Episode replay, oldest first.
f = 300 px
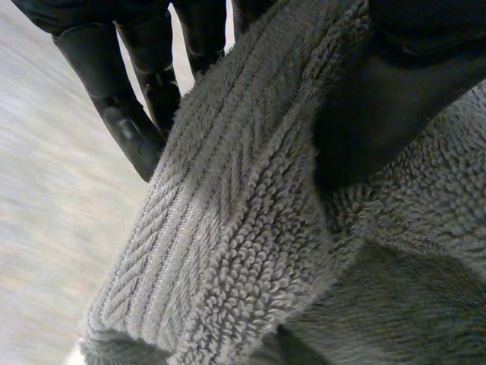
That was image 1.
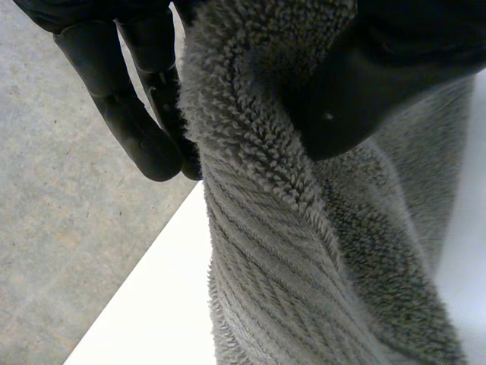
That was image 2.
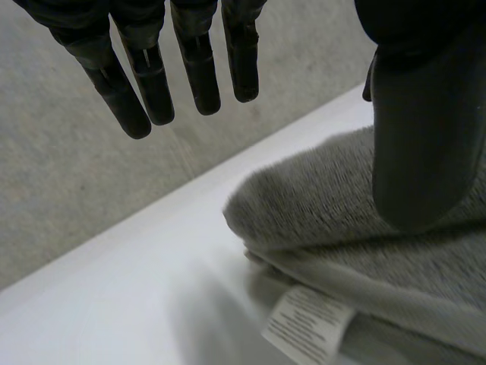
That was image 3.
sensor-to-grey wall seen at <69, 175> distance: 58.4 cm
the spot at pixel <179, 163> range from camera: 67.1 cm
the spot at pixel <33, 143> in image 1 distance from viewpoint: 47.0 cm
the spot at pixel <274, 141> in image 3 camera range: 70.3 cm
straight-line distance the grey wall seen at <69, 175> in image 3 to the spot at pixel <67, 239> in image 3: 13.0 cm
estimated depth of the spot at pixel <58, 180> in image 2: 60.3 cm
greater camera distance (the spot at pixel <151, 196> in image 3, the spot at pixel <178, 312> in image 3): the spot at pixel <151, 196> in image 3
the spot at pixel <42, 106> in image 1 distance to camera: 47.5 cm
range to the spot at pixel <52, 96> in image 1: 48.1 cm
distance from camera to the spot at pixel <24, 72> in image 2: 57.7 cm
